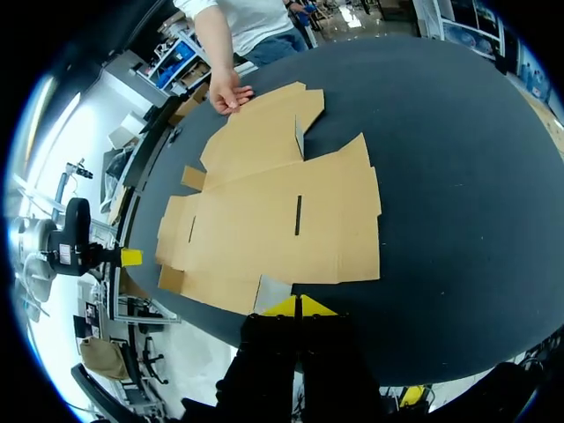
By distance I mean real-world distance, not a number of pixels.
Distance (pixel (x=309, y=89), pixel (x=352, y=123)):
14.3 cm.
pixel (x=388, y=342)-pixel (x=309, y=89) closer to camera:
Pixel (x=388, y=342).
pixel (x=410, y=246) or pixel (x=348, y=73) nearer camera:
Pixel (x=410, y=246).
